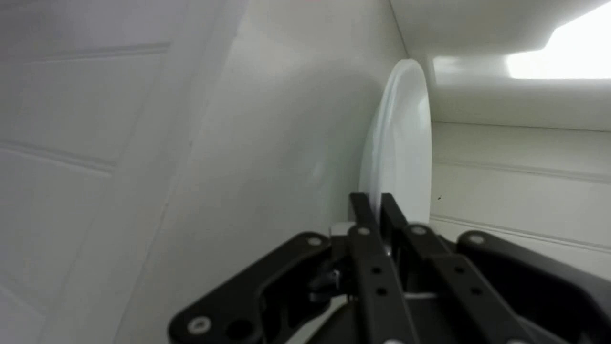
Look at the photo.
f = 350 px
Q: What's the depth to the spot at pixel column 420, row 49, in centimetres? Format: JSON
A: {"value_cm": 28.8}
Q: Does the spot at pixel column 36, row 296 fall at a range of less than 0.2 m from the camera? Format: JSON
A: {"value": true}
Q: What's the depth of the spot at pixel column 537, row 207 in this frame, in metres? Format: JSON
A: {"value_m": 0.321}
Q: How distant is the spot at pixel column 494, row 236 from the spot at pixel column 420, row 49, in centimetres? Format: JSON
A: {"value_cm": 21.0}
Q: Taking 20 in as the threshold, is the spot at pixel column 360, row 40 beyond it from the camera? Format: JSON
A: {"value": false}
